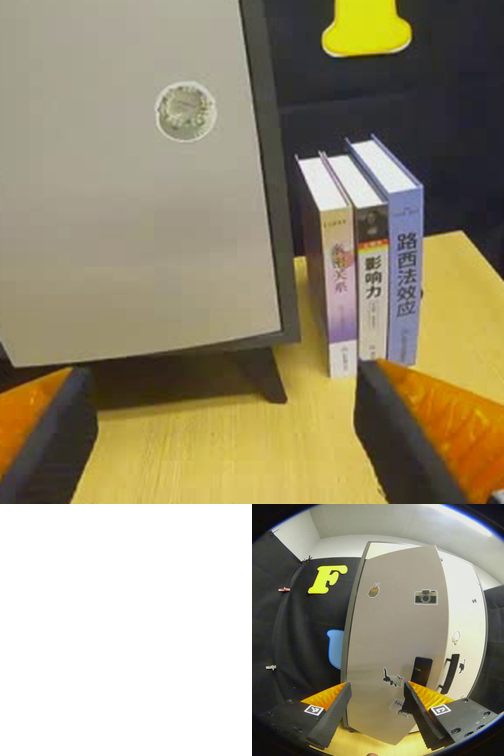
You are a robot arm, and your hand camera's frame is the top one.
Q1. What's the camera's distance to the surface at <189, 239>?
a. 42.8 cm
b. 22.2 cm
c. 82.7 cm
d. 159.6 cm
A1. a

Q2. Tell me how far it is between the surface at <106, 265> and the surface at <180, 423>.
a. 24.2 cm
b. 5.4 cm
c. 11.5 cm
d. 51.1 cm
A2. a

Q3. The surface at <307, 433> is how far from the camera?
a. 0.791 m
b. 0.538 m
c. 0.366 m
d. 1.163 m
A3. b

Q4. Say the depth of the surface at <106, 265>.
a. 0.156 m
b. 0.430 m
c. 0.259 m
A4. b

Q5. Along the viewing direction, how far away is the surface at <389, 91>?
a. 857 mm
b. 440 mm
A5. a

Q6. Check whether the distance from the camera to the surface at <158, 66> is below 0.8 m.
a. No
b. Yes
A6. b

